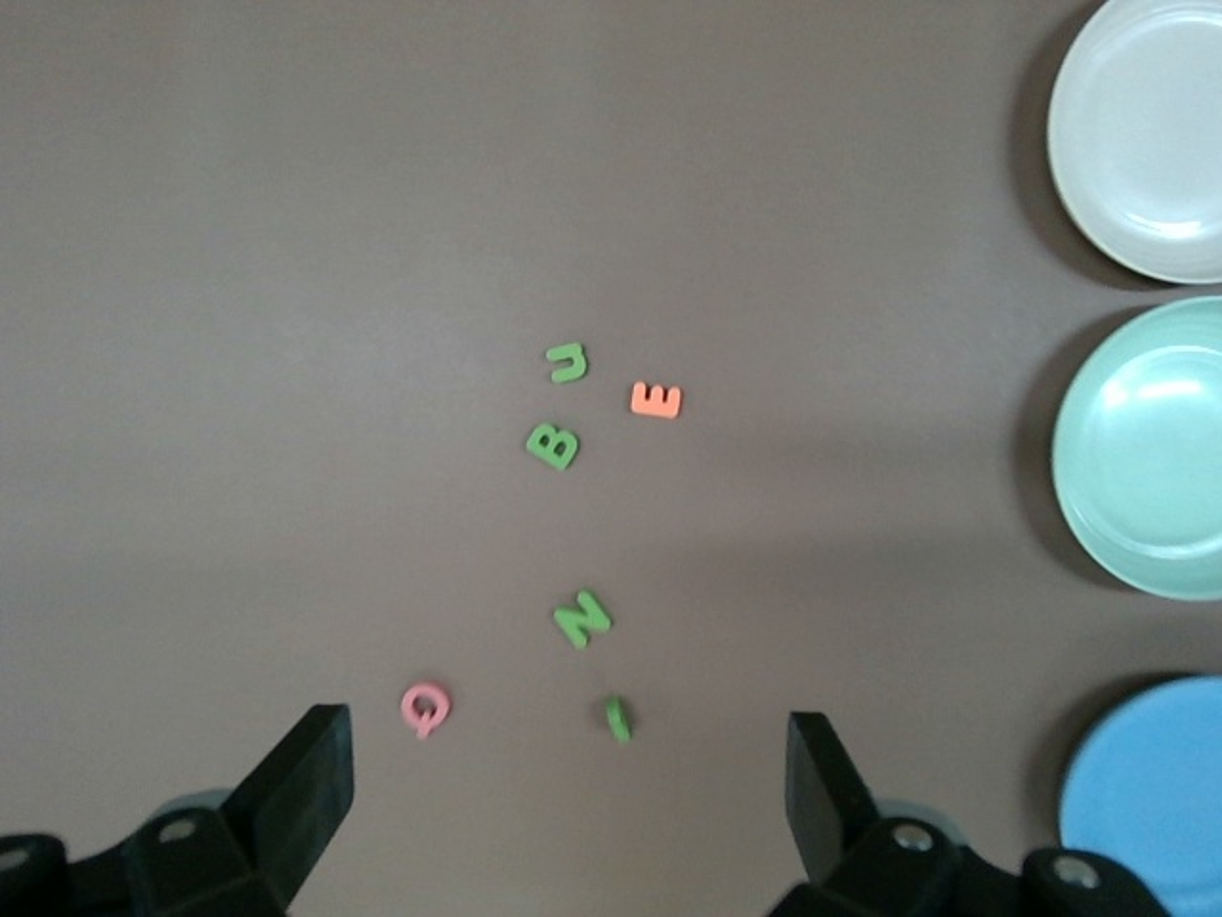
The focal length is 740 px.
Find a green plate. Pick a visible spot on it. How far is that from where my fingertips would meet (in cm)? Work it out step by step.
Where the fingertips would meet: at (570, 746), depth ≈ 16.4 cm
Green plate: at (1138, 425), depth ≈ 49.7 cm
Ahead = object depth − fingertip depth = 49.7 − 16.4 = 33.3 cm
Right of the fingertips ≈ 36.4 cm
Down from the fingertips ≈ -9.1 cm
Straight-line distance = √(ahead² + right² + down²) = √(33.3² + 36.4² + (-9.1)²) = 50.2 cm
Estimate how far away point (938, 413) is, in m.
0.503
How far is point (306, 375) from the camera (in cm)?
50.2
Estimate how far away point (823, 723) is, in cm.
14.3
